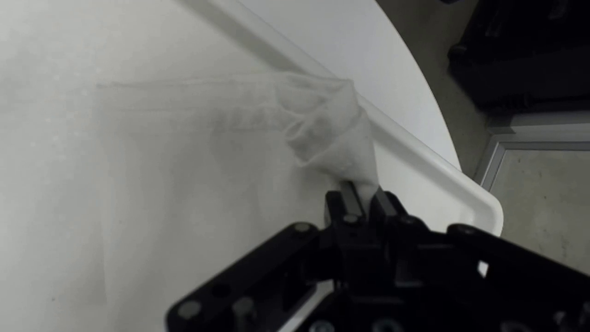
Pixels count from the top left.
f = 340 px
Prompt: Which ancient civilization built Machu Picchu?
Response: The Inca

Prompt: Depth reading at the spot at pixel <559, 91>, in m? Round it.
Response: 1.17 m

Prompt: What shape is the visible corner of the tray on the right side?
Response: Rounded

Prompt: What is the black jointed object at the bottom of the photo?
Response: It is a robotic gripper.

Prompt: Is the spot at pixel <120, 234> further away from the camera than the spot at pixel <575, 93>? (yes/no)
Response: no

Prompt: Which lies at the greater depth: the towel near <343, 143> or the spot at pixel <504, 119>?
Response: the spot at pixel <504, 119>

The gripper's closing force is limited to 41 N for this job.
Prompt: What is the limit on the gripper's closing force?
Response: 41 N

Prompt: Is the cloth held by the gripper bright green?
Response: No, it's whitish

